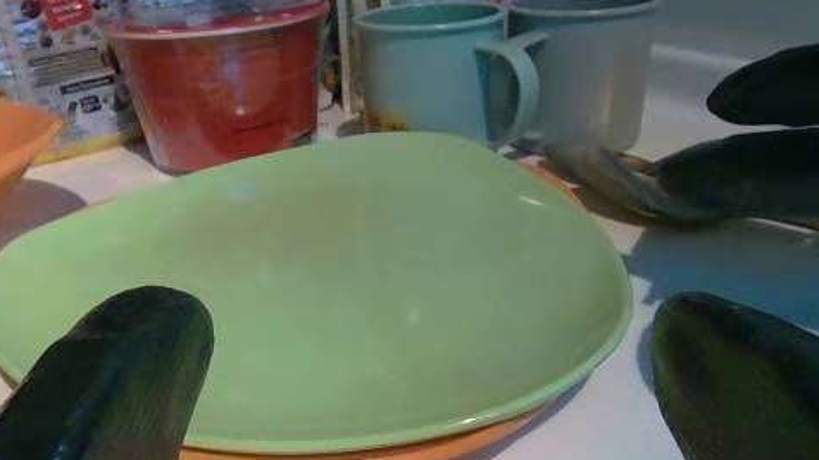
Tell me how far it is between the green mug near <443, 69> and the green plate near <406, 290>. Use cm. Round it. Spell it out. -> Sixteen centimetres
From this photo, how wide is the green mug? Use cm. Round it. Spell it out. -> Ten centimetres
